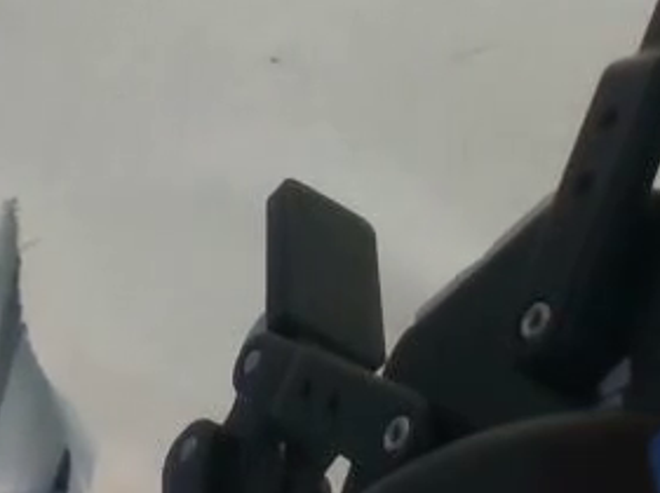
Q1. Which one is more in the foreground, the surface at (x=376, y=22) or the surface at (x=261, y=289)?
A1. The surface at (x=376, y=22).

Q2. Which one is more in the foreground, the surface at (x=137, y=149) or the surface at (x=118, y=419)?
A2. The surface at (x=137, y=149).

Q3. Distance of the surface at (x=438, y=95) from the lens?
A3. ~519 millimeters.

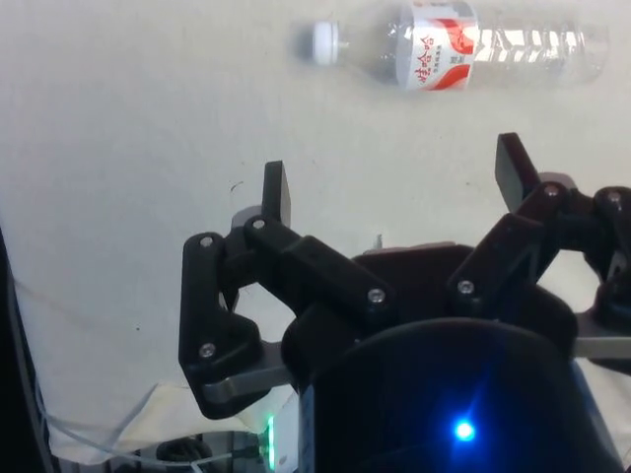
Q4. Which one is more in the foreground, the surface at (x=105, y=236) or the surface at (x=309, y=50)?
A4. The surface at (x=309, y=50).

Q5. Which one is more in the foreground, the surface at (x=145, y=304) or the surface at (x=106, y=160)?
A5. The surface at (x=106, y=160).

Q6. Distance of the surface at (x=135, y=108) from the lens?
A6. ~526 millimeters.

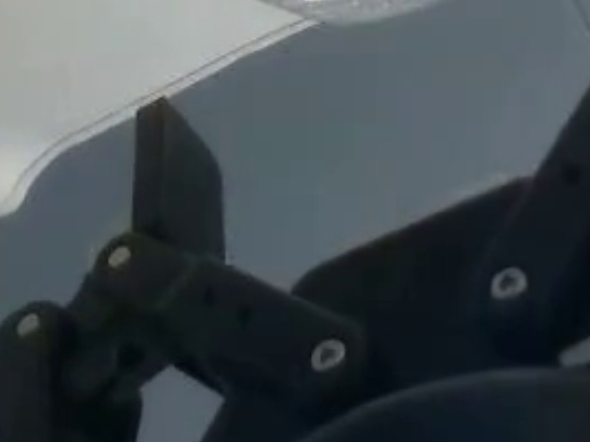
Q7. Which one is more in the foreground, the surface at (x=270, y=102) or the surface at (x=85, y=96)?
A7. The surface at (x=85, y=96).

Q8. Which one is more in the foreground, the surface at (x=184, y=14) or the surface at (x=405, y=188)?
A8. The surface at (x=184, y=14).

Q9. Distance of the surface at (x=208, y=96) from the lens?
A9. ~1261 millimeters.

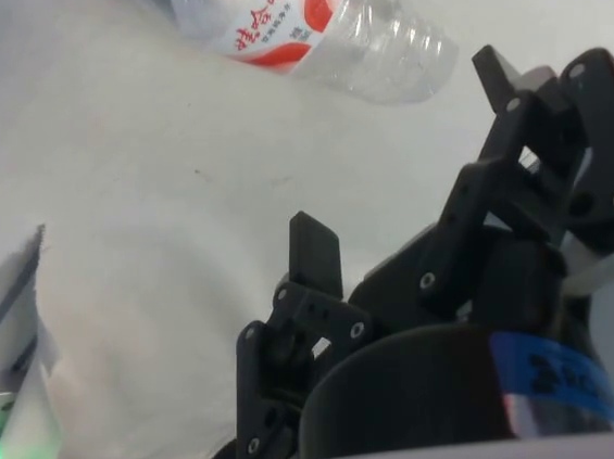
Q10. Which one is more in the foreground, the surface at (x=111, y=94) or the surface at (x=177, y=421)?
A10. The surface at (x=111, y=94).

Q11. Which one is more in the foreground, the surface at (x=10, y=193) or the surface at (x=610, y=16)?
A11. The surface at (x=10, y=193).

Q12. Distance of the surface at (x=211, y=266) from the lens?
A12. ~536 millimeters.

